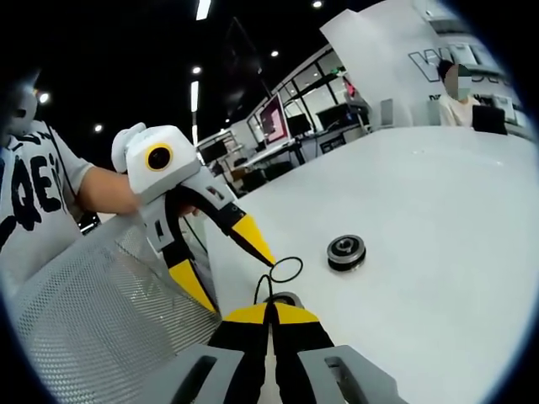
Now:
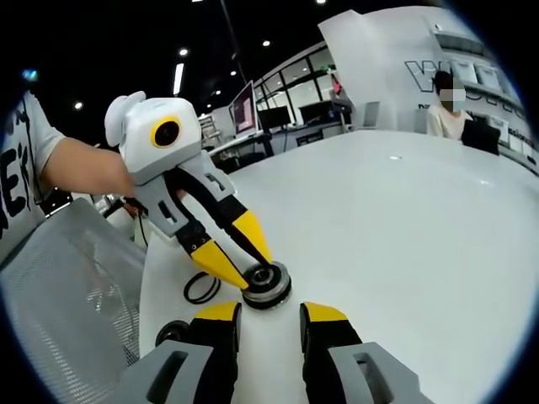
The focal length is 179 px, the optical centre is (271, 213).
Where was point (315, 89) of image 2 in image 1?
[329, 93]
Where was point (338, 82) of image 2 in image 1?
[350, 84]
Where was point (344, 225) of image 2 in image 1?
[388, 207]
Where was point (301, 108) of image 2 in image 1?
[318, 114]
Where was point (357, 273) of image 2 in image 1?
[405, 235]
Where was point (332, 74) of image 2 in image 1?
[343, 76]
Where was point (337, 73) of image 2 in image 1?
[347, 75]
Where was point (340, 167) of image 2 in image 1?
[372, 165]
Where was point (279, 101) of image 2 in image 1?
[295, 109]
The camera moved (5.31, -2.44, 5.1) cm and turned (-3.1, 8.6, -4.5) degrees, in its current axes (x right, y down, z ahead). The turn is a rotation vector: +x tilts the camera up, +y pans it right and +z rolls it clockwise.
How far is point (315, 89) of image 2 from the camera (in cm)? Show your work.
Same point in image 1: (329, 93)
Lens distortion: too large to triangulate
Depth: about 293.9 cm
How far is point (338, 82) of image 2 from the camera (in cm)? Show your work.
Same point in image 1: (350, 84)
Lens distortion: too large to triangulate
Depth: about 177.2 cm
